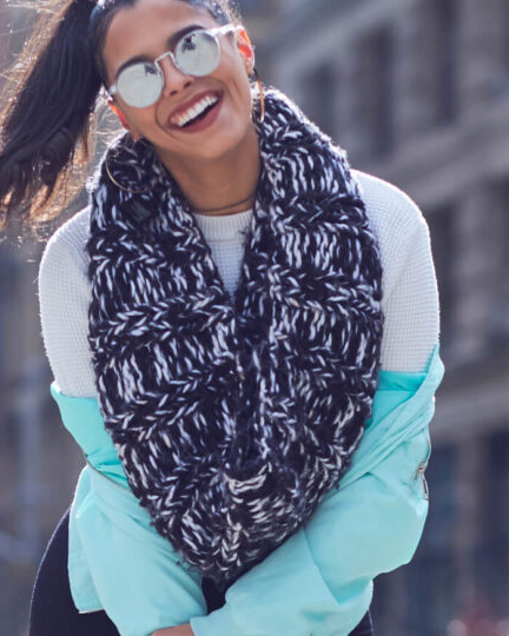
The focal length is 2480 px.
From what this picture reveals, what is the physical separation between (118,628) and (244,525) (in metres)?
0.25

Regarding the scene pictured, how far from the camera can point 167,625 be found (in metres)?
3.30

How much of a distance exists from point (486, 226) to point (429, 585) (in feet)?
19.7

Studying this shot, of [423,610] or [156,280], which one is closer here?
[156,280]

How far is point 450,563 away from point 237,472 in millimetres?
37582

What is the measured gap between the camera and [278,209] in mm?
3462

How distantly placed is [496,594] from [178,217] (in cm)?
3573

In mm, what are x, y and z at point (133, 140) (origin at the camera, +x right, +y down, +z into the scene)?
(-174, -255, 3569)

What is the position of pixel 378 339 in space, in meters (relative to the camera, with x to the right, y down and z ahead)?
(0.17, 0.03, 3.41)

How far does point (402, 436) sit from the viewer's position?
11.1 ft

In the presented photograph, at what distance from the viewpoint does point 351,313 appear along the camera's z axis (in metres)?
3.36

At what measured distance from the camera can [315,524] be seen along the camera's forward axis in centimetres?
335

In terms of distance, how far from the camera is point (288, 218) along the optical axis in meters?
3.45

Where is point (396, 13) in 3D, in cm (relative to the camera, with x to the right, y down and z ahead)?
(256, -548, 4485)

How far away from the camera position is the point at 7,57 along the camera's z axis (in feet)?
14.0

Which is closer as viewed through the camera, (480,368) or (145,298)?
(145,298)

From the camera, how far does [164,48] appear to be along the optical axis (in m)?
3.45

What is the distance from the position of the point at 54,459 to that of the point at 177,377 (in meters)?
70.8

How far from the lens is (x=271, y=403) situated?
327cm

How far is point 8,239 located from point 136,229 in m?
0.60

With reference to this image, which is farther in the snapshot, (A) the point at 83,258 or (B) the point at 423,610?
(B) the point at 423,610
